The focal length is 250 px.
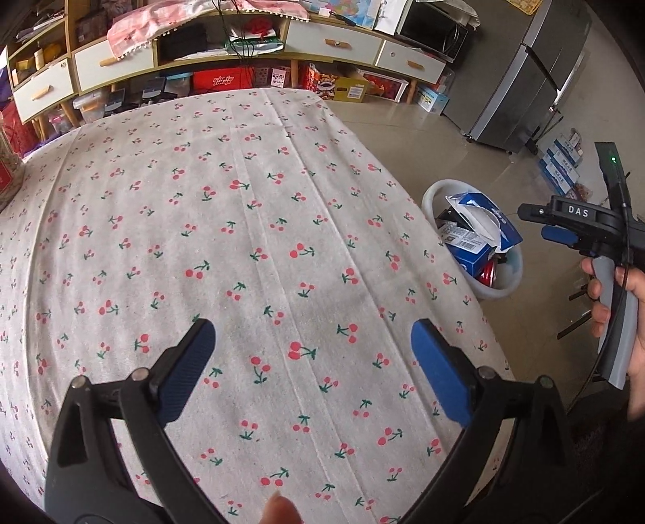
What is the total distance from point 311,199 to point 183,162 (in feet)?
0.45

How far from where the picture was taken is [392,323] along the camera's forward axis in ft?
0.56

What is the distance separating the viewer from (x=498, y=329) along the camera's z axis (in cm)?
57.3

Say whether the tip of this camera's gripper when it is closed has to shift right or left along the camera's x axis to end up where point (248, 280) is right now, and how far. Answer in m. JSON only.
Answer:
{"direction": "left", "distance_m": 0.044}

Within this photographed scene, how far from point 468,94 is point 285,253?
1.67 meters

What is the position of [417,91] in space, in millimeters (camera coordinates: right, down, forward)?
(704, -1086, 1292)

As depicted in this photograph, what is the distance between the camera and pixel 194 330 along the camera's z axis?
9.1 centimetres

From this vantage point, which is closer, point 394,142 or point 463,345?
point 463,345

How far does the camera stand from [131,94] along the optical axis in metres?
0.67

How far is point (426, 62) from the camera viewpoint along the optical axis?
96.5 cm

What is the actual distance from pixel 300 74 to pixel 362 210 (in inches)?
44.40

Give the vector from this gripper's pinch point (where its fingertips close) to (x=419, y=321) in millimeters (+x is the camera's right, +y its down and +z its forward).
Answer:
(49, -4, -28)

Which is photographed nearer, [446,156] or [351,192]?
[351,192]

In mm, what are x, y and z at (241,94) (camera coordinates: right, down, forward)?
(-103, -232, 298)

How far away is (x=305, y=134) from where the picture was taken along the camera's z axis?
27.0 centimetres

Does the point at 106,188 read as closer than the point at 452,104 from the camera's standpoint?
Yes

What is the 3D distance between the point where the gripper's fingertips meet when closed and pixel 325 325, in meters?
0.04

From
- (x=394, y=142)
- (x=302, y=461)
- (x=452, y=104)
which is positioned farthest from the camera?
(x=452, y=104)

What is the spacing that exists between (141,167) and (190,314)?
17.1 centimetres

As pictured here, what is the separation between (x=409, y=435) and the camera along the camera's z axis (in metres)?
0.13

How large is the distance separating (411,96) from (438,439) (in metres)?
1.66

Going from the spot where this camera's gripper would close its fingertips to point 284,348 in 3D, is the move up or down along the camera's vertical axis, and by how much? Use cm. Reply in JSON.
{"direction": "down", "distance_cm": 2.6}

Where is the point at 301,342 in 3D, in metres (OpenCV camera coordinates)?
(-0.007, 0.057, 0.154)

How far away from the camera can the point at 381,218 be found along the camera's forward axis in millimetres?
228

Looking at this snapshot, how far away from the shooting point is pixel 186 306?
149mm

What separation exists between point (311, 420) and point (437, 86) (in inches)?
69.57

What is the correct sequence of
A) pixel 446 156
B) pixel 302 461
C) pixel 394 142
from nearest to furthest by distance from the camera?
1. pixel 302 461
2. pixel 394 142
3. pixel 446 156
